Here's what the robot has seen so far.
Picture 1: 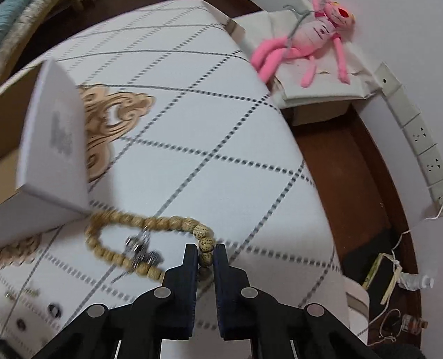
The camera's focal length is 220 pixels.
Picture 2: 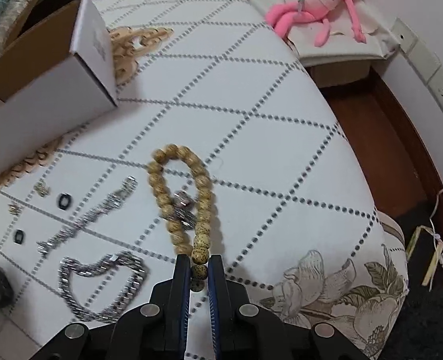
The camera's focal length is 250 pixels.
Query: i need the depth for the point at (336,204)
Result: about 14.9 centimetres
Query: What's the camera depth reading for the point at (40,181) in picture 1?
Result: about 9.4 centimetres
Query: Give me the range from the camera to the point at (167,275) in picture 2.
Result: about 14.5 centimetres
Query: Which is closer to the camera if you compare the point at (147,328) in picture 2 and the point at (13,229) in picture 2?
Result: the point at (147,328) in picture 2
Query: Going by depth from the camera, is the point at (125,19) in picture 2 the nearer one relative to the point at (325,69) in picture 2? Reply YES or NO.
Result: YES
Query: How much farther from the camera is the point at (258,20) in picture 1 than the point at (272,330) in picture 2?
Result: 51.3 centimetres
